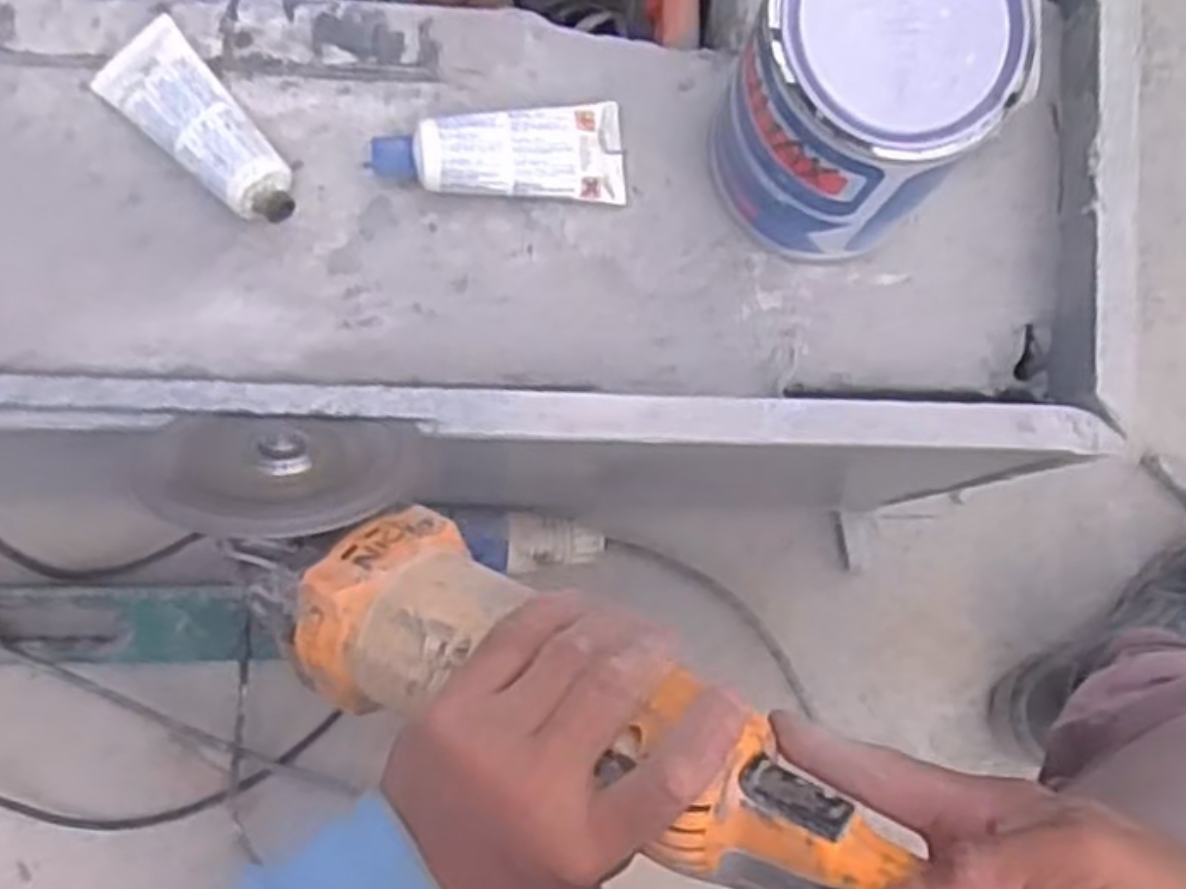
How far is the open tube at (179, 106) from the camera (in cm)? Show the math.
Opposite edges: (123, 46), (290, 215)
Real span ≈ 10.2 cm
Apparent span = √((290 - 123)² + (215 - 46)²) = 238 px
Focal length ≈ 1120 px
Depth = focal length × real span / apparent span = 1120 × 10.2 / 238 = 48.0 cm
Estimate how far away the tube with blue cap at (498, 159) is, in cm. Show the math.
Opposite edges: (369, 152), (625, 152)
Real span ≈ 11.4 cm
Apparent span = 625 - 369 = 256 px
Depth = focal length × real span / apparent span = 1120 × 11.4 / 256 = 49.9 cm
